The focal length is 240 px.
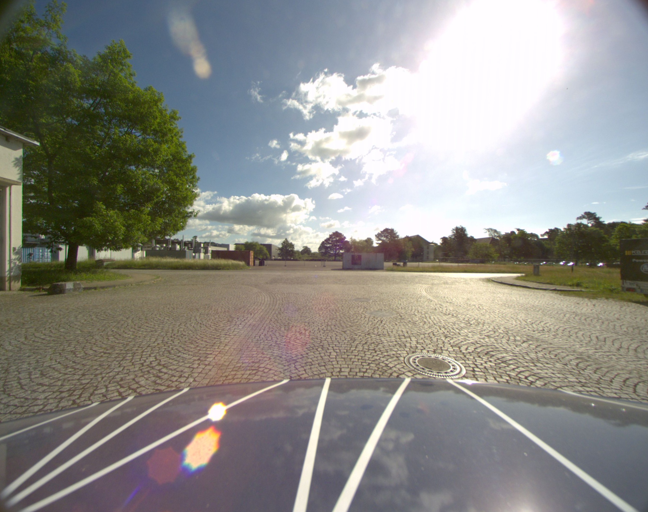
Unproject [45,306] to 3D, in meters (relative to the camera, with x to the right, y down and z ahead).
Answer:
(-8.35, 1.51, 7.24)

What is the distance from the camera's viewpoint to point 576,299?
9246 millimetres

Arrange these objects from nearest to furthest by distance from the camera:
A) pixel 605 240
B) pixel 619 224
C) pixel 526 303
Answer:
pixel 526 303
pixel 619 224
pixel 605 240

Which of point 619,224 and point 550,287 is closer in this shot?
point 550,287

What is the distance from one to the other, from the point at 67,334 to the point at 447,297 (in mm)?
11420

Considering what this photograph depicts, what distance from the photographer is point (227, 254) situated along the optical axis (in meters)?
37.9

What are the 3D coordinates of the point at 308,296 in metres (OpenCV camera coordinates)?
(-0.67, 1.74, 10.00)

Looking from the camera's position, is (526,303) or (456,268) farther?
(456,268)

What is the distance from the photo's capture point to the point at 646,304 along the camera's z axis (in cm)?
812

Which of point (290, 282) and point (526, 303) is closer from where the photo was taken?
point (526, 303)

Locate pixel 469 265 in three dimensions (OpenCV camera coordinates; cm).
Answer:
(2265, 155, 3609)

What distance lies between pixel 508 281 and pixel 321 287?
14.0 m

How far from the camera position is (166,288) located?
1183cm

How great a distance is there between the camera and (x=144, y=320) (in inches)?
237

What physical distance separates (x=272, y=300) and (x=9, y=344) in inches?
239

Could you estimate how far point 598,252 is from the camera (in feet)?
189

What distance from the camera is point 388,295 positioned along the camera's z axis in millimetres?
10265

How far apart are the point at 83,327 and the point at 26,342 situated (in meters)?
0.96

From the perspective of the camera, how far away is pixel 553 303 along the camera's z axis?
28.0 feet

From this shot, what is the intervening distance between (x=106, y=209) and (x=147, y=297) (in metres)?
6.91

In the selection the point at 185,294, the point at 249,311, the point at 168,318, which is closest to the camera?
the point at 168,318

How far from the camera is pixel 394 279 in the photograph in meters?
18.0

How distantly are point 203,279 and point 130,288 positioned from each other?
5273 millimetres
